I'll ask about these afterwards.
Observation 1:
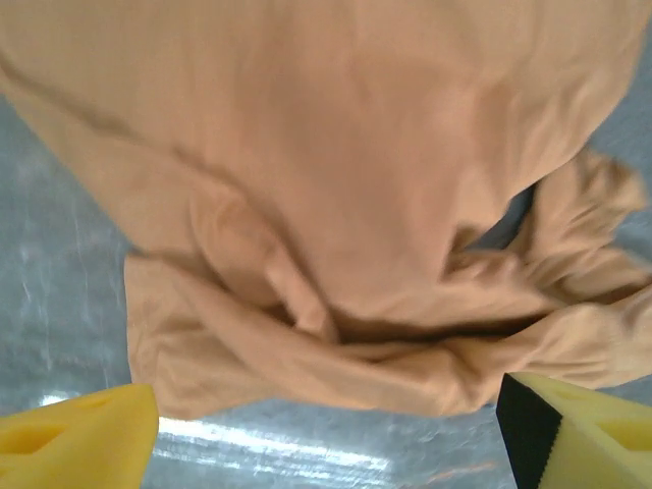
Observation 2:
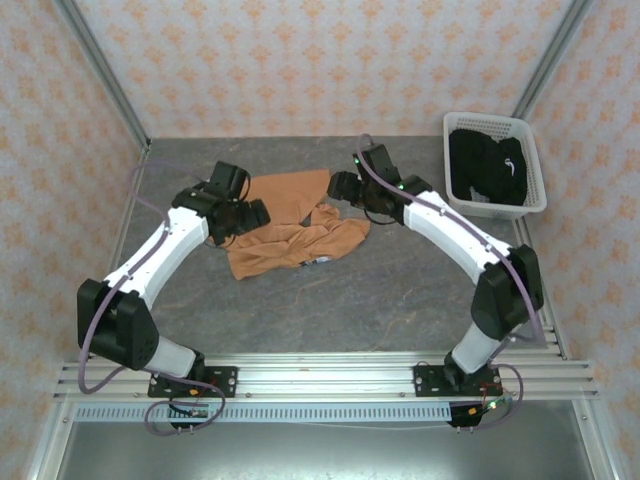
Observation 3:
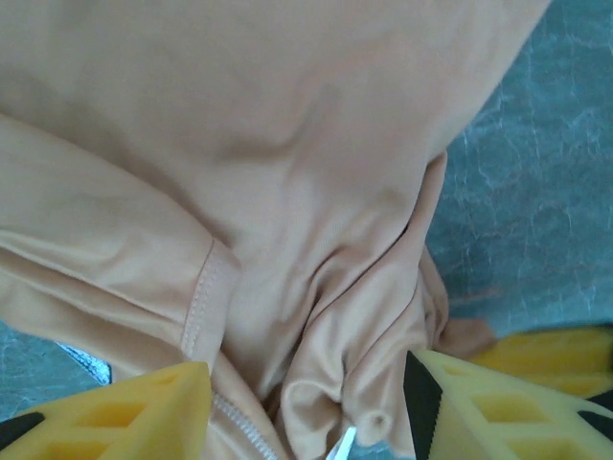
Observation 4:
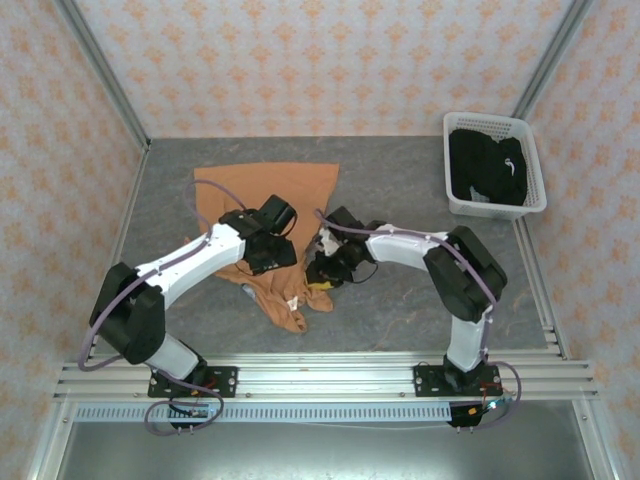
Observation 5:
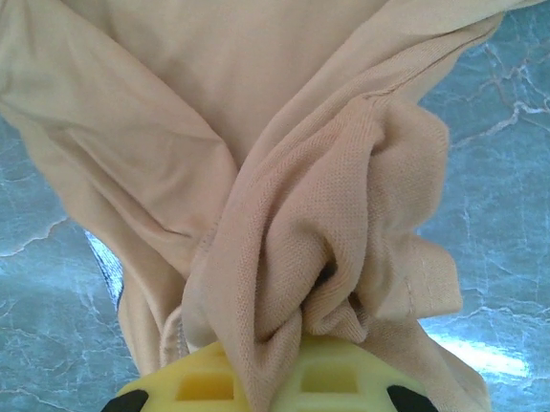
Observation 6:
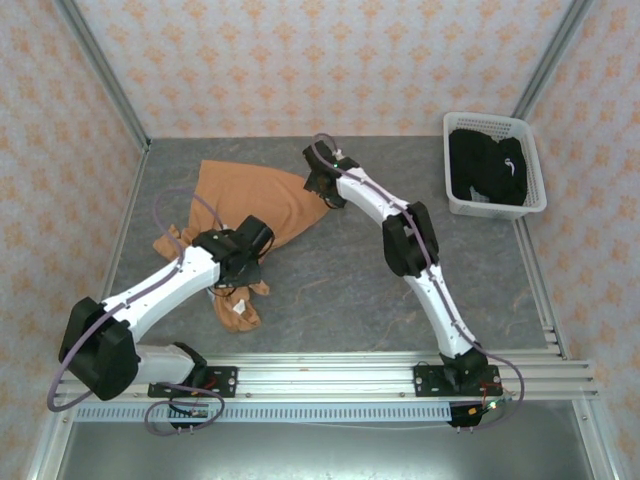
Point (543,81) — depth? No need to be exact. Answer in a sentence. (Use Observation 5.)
Seen from the camera, point (543,81) lies at a depth of 0.16 m.

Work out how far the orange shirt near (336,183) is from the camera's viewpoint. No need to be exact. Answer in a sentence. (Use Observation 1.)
As far as I can tell, the orange shirt near (336,183) is 0.23 m from the camera.

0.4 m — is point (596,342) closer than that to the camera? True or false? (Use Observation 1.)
true

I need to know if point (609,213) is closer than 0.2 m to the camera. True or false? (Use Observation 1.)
false

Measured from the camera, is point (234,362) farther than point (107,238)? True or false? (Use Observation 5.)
false

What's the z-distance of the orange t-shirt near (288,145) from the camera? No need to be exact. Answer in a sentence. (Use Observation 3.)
The range from the camera to the orange t-shirt near (288,145) is 0.16 m.

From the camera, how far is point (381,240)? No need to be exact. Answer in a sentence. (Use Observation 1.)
From where the picture was taken, point (381,240) is about 0.23 m away.

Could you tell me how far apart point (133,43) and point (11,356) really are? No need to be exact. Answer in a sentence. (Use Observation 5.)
distance from point (133,43) to point (11,356) is roughly 0.18 m

